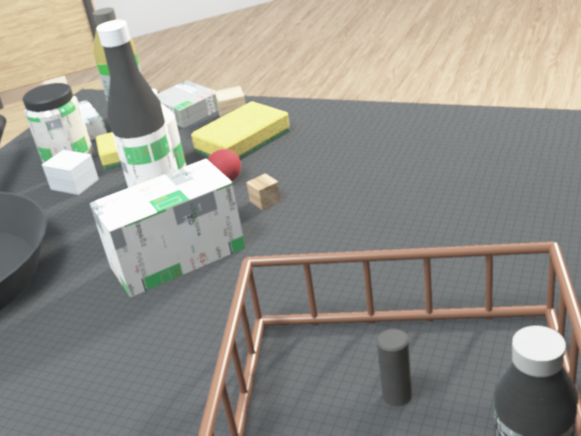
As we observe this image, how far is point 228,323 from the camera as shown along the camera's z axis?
59.9cm

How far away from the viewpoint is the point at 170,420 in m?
0.629

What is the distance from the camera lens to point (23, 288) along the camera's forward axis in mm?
810

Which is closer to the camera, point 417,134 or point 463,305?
point 463,305

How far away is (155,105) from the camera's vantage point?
823 mm

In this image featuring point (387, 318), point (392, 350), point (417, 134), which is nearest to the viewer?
point (392, 350)

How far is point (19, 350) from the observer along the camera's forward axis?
0.730 m

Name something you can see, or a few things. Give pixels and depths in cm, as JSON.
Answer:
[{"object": "bottle", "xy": [536, 388], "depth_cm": 45.4}, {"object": "box", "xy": [169, 226], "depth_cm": 76.2}]

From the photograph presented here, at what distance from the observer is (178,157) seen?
95.5cm

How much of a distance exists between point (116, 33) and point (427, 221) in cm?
38.0

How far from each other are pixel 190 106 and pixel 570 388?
2.470 ft

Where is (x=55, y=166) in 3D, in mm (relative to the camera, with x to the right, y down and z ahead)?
(-299, -65, 967)

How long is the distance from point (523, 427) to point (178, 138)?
1.999ft

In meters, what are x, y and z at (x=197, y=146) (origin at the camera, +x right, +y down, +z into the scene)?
(-0.125, -0.095, 1.016)

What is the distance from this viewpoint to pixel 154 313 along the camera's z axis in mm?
749

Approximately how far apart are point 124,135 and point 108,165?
0.207 metres

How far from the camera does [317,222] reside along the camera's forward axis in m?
0.844
